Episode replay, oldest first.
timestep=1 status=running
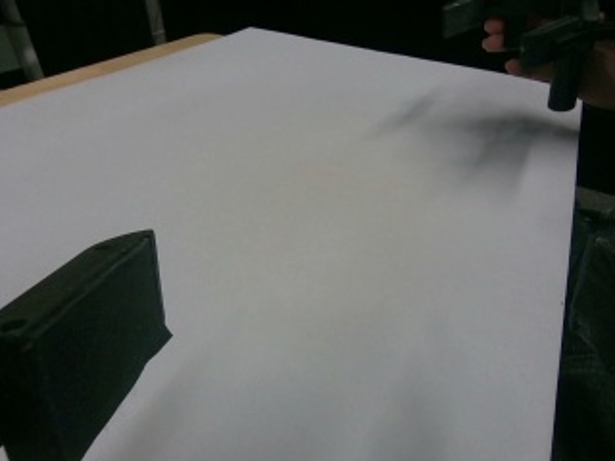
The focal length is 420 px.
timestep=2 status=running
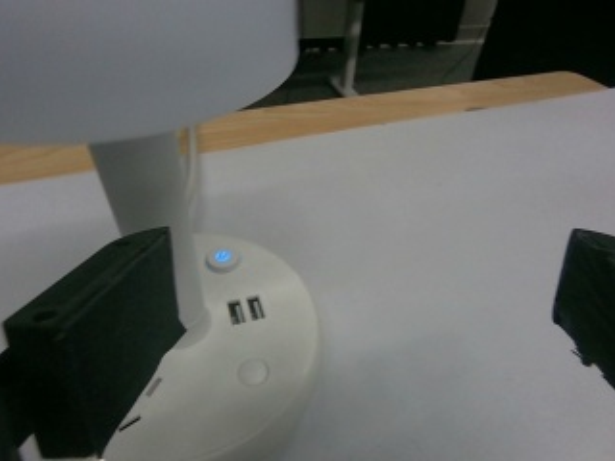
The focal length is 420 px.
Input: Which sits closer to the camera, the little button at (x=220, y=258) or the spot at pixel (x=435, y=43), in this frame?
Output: the little button at (x=220, y=258)
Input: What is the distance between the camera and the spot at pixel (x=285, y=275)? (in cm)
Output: approx. 20.1 centimeters
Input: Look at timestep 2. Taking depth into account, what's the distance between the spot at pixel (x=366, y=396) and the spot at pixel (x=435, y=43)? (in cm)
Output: approx. 223.8 centimeters
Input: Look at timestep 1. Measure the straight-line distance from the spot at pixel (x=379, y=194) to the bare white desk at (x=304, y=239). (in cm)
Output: approx. 7.6 centimeters
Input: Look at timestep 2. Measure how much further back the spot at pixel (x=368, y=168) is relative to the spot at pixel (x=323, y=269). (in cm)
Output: approx. 7.9 centimeters
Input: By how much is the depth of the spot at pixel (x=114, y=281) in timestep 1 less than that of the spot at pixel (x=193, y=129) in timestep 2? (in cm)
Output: 27.0 centimeters
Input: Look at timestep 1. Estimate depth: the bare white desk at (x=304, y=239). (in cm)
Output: approx. 26.7 centimeters
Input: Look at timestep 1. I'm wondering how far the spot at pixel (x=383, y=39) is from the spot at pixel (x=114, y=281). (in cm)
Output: approx. 96.0 centimeters
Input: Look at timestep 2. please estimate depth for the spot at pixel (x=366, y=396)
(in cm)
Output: approx. 18.9 centimeters
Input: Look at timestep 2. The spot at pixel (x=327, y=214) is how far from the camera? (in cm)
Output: approx. 28.1 centimeters
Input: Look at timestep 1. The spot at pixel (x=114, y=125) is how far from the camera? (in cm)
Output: approx. 38.5 centimeters
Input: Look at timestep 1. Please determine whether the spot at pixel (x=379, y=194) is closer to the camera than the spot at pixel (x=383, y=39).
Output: yep
